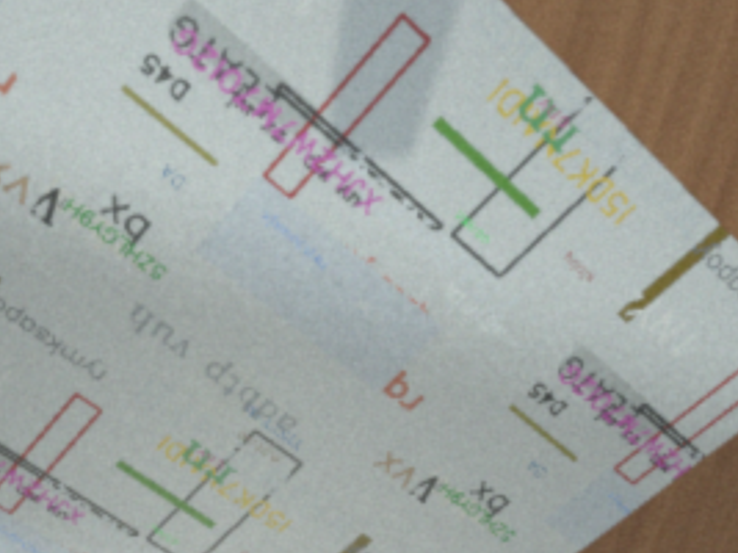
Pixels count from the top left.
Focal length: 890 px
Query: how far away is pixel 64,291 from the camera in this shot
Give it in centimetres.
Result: 17.1 centimetres.
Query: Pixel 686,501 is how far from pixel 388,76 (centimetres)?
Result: 11.4 centimetres.
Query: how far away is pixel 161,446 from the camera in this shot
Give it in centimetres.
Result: 18.6 centimetres.
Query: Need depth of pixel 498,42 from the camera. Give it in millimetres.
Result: 157 millimetres.
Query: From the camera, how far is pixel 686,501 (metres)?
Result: 0.197 metres.
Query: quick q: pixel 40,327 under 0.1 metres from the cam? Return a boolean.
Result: False
